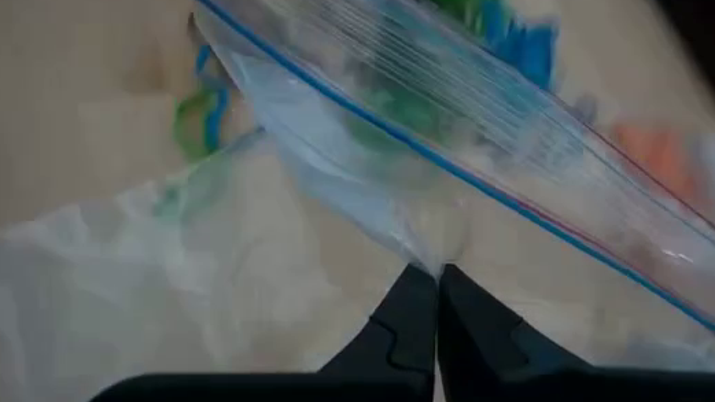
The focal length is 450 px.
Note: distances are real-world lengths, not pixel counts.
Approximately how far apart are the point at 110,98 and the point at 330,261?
13.4 centimetres

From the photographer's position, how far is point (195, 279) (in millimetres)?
207

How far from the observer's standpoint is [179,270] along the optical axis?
0.674 ft

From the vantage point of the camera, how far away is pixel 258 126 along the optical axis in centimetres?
24.7

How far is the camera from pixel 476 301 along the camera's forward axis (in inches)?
3.12

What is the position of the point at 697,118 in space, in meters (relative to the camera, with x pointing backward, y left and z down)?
(-0.416, -0.338, -0.082)

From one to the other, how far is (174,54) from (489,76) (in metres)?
0.210

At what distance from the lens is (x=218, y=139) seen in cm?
23.6

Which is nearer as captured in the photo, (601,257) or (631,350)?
(631,350)

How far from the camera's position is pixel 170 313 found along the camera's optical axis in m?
0.198

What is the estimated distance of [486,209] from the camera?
0.281 meters

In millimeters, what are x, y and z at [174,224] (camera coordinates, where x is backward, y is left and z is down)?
(-213, 84, 11)

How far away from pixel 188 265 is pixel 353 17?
0.194 m

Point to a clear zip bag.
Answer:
[496, 163]

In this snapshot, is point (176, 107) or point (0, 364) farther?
point (176, 107)

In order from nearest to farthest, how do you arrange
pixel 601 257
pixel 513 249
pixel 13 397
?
pixel 13 397 → pixel 513 249 → pixel 601 257

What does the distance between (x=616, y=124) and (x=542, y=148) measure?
0.100 metres

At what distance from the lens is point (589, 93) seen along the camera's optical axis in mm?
365
